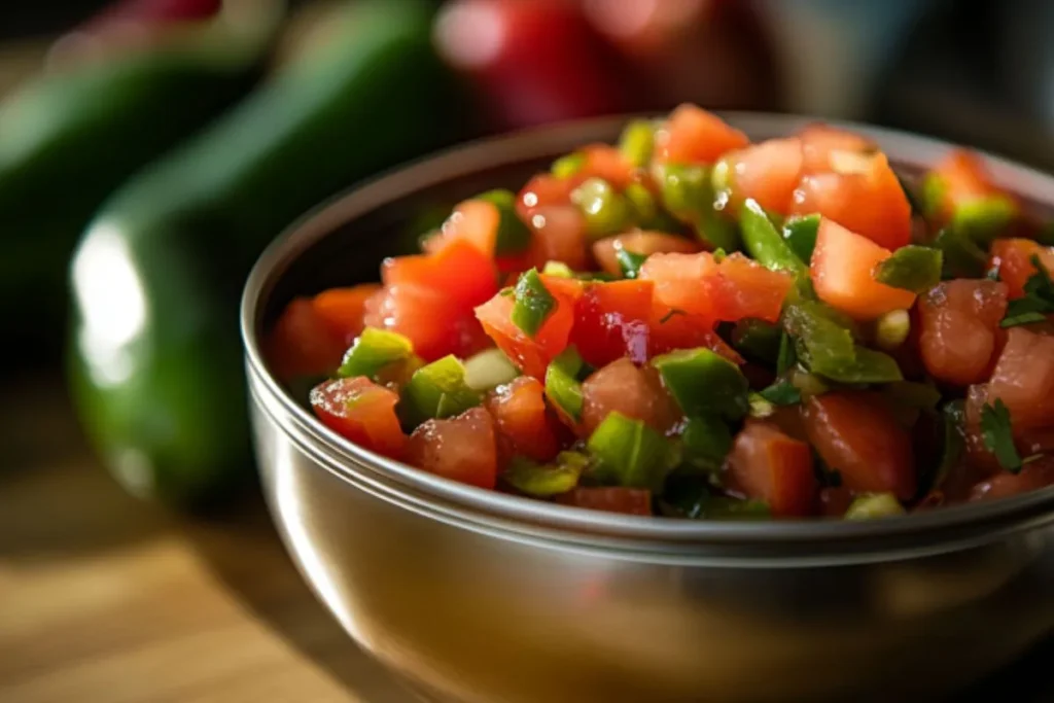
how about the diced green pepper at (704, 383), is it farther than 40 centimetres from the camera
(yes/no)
No

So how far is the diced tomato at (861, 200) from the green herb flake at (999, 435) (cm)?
4.4 centimetres

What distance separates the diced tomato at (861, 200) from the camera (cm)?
27.7 centimetres

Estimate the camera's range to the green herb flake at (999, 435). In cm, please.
25.4 centimetres

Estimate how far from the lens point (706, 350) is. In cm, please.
26.1 centimetres

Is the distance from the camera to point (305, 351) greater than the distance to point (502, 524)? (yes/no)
Yes

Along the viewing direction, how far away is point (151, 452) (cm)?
34.9 centimetres

